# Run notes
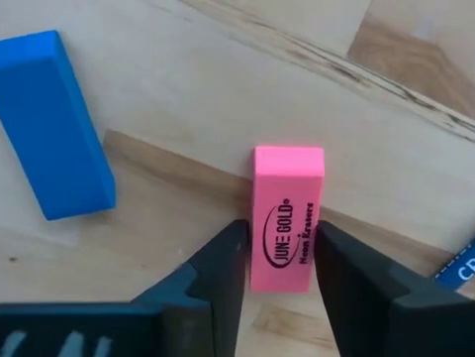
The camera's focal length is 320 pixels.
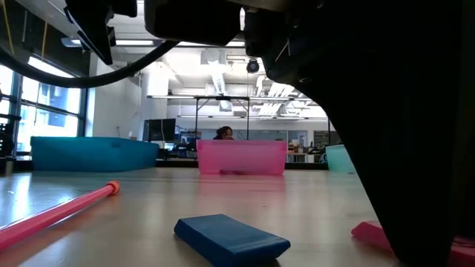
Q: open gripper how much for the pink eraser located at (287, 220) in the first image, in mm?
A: 20
